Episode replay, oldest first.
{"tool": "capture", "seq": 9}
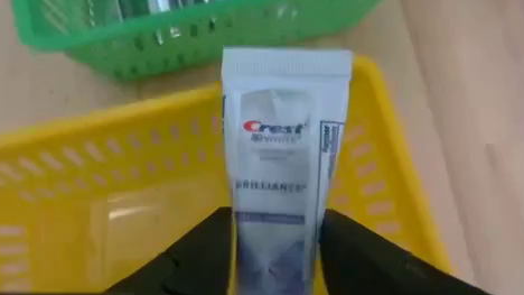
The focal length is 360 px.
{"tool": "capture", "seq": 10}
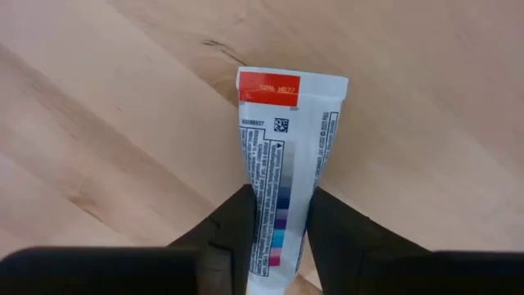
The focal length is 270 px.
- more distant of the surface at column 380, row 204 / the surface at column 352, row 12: The surface at column 380, row 204.
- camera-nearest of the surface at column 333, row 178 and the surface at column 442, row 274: The surface at column 442, row 274.
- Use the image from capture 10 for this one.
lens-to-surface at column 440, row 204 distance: 9 cm.
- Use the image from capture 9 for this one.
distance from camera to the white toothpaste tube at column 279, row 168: 9 cm.
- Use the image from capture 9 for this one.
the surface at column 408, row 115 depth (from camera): 18 cm.
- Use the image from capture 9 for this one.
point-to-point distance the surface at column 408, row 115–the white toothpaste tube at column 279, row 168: 11 cm.
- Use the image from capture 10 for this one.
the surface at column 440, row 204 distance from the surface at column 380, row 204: 2 cm.
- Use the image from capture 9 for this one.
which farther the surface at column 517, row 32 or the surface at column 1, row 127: The surface at column 517, row 32.
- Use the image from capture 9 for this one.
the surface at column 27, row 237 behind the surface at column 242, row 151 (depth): 5 cm.
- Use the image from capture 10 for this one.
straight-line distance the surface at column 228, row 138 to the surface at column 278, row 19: 4 cm.
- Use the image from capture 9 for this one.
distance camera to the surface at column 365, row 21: 19 cm.
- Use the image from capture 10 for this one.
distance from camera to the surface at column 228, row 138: 10 cm.
